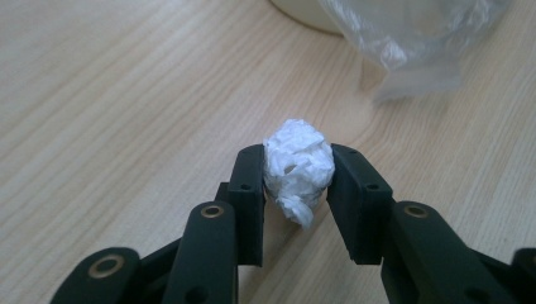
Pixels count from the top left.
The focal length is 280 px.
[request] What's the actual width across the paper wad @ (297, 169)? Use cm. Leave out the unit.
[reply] 2.4
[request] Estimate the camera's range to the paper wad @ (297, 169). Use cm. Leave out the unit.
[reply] 8.9
